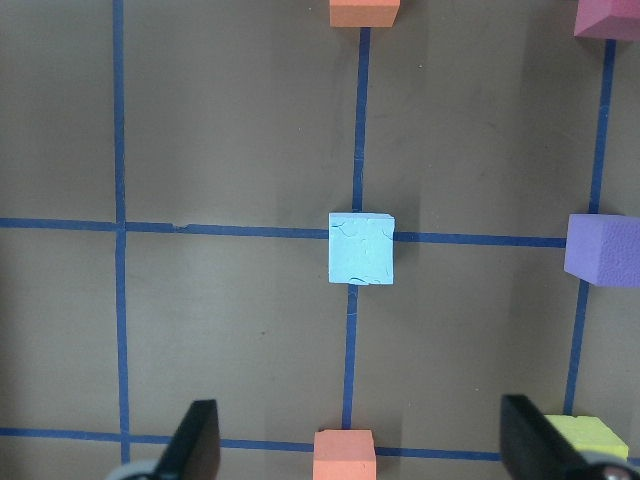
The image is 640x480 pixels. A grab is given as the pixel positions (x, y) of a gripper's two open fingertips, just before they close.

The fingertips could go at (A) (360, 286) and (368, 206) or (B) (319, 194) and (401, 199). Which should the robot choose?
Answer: A

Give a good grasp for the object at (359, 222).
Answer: [[318, 245], [400, 246]]

